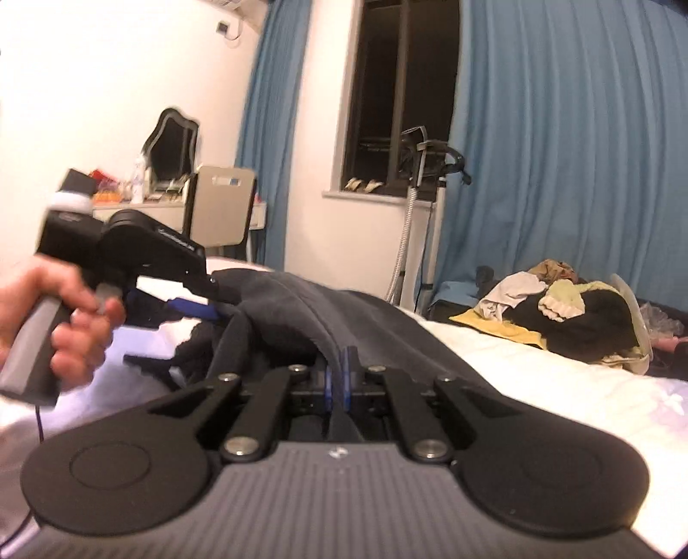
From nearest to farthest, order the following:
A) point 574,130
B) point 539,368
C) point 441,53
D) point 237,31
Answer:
point 539,368
point 574,130
point 441,53
point 237,31

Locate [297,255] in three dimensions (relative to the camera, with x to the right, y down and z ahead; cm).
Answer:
(-24.6, -14.1, 200.0)

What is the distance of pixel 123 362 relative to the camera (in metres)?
0.316

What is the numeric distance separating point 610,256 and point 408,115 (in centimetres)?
129.3

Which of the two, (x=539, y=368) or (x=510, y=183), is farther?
(x=510, y=183)

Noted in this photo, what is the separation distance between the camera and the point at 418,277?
1381mm

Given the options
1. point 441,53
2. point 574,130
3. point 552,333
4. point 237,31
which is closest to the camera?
point 552,333

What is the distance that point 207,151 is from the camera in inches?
69.85

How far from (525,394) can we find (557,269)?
3.364 feet

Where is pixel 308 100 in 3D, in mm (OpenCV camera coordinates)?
(-176, -1111, 1792)

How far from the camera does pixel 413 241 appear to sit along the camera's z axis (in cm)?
147.3

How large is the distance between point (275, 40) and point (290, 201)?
1.176 m

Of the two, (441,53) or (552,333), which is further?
(441,53)

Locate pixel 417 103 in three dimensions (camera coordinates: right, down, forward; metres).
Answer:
(0.448, -0.975, 1.564)

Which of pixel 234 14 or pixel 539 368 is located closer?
pixel 539 368

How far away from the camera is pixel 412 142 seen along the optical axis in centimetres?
117.7

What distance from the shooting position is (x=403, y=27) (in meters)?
1.484

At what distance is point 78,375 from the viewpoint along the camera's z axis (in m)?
0.146

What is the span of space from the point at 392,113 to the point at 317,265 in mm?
1007

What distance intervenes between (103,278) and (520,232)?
1.503m

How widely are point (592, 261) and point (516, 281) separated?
0.500 m

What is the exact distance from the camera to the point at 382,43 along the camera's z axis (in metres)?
1.589

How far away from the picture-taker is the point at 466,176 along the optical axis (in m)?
1.069
